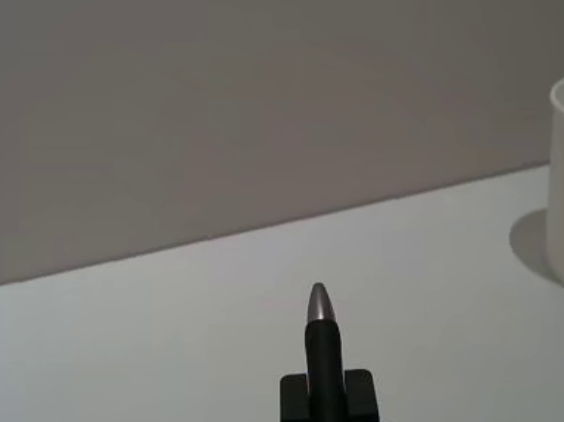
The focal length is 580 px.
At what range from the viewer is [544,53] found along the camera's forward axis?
423 mm

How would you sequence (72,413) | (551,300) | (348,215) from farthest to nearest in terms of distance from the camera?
(348,215) → (551,300) → (72,413)

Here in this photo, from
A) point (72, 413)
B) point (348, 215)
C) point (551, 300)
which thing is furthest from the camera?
point (348, 215)

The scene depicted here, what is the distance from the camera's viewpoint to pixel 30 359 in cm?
34.6

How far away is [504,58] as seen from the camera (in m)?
0.416

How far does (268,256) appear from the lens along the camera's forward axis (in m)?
0.406

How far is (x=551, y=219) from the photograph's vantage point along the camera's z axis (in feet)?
1.115

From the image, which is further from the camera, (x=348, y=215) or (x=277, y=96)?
(x=348, y=215)

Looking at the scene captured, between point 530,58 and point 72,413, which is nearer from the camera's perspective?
point 72,413

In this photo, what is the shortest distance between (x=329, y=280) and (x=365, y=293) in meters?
0.027

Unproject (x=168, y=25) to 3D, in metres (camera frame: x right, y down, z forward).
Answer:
(-0.068, -0.111, 0.347)

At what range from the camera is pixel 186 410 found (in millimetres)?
306

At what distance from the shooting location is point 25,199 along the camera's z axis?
0.380m

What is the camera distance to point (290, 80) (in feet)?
1.261

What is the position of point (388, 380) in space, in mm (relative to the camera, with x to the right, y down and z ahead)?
(57, 91, 310)

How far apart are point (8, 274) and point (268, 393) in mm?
210

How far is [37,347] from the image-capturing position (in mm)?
354

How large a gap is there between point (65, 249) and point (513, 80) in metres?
0.347

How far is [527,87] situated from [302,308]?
9.66 inches

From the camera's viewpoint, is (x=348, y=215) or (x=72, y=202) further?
(x=348, y=215)

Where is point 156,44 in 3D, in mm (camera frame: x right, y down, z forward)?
(-75, -101, 351)

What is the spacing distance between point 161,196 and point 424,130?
0.199 m

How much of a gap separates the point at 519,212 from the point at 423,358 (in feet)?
0.538
